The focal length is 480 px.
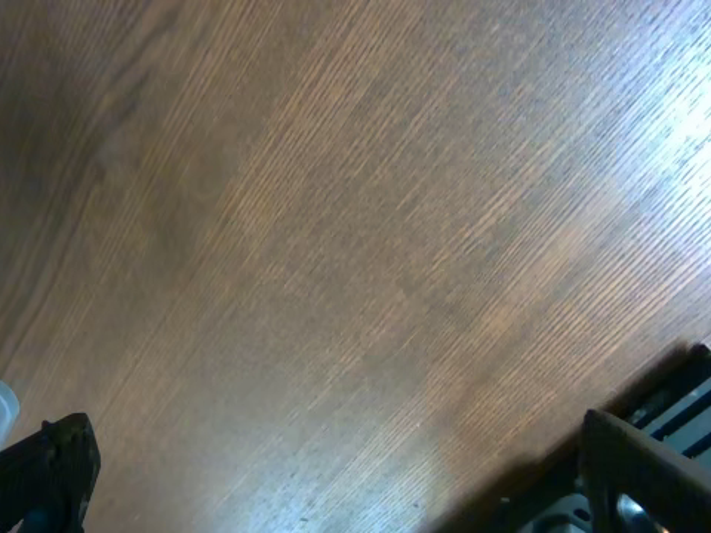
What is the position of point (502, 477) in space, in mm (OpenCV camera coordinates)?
(93, 134, 311)

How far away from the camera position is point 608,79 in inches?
8.97

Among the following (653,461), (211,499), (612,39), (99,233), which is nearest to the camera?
(653,461)

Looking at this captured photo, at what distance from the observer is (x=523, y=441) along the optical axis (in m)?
0.300

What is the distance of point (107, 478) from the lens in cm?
35.2

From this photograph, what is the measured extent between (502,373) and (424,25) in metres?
0.193

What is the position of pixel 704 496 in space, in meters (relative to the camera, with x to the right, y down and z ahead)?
(0.047, 0.031, 0.067)

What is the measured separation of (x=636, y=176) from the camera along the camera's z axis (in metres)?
0.241

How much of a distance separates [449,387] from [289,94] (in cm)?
19.1

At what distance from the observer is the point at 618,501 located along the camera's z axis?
8.5 centimetres

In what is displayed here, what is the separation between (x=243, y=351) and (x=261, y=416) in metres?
0.049

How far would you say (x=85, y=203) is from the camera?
0.276 m

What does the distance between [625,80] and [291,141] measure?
162 mm

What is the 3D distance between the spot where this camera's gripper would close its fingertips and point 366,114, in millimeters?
186

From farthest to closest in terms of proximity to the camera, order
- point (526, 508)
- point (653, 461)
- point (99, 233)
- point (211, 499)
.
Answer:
point (211, 499)
point (526, 508)
point (99, 233)
point (653, 461)

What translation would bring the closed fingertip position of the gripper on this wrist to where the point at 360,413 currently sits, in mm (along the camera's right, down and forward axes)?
(9, 59, 211)

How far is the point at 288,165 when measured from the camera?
0.840 feet

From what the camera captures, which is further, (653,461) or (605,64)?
(605,64)

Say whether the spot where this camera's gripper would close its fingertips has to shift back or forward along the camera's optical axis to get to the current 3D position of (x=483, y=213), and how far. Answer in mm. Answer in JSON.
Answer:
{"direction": "forward", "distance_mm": 160}

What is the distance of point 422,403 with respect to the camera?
298mm

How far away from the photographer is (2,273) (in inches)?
11.80

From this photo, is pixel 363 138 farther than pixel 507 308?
No

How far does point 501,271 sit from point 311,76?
143mm

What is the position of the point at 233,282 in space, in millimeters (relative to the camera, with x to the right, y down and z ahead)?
(-73, 9, 284)

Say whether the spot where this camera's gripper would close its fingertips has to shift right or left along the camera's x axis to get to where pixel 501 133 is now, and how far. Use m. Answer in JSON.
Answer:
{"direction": "right", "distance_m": 0.077}

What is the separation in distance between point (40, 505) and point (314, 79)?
213 mm
